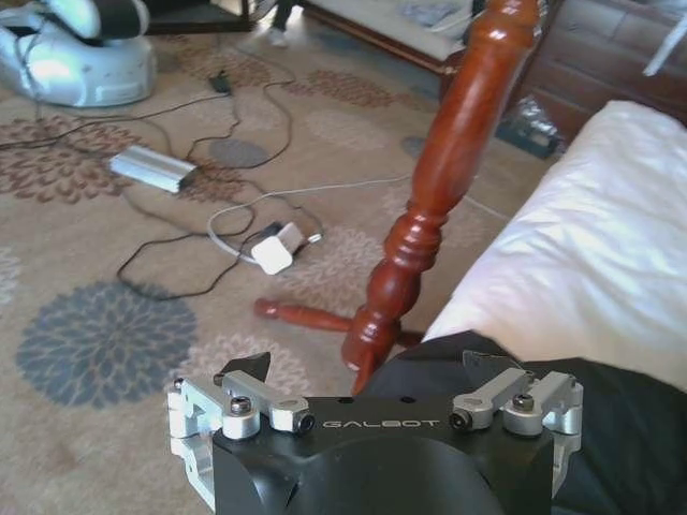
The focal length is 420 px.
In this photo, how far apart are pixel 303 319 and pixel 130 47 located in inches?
57.27

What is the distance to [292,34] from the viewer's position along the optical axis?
335.1 cm

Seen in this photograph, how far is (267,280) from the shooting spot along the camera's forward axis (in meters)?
1.259

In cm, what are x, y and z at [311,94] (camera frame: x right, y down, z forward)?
(-19.8, -98.8, 247.5)

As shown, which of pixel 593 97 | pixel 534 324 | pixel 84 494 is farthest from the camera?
pixel 593 97

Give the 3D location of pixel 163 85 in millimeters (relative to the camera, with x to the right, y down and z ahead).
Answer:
(-897, -879, 2072)

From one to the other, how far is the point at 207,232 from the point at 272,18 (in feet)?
8.154

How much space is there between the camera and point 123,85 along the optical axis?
175.6 centimetres

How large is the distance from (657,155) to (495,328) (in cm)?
94.9

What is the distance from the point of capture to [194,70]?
7.575 ft

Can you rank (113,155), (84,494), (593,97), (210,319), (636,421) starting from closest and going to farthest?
(636,421), (84,494), (210,319), (113,155), (593,97)

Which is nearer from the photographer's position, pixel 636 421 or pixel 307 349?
pixel 636 421

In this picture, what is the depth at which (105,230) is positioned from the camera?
1248 millimetres

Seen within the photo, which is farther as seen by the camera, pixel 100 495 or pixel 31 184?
pixel 31 184

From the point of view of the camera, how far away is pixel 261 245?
1.236m

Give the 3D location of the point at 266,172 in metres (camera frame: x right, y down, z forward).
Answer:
(-0.320, -0.370, 1.717)

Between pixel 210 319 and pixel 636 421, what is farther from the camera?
pixel 210 319

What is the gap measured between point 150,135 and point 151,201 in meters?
0.453

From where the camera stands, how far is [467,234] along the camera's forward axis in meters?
1.761

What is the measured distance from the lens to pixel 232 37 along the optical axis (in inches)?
114.76

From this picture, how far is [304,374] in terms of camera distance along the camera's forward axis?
1.046 metres

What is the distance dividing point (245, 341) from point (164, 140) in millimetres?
1047

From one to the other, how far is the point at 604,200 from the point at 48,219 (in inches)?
55.45
